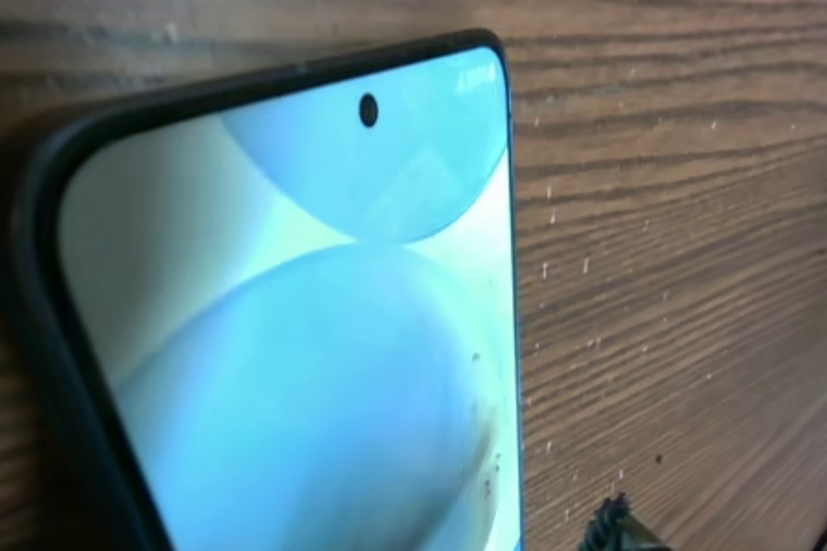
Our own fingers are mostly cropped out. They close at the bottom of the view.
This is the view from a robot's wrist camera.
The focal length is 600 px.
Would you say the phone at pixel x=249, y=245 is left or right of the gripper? left
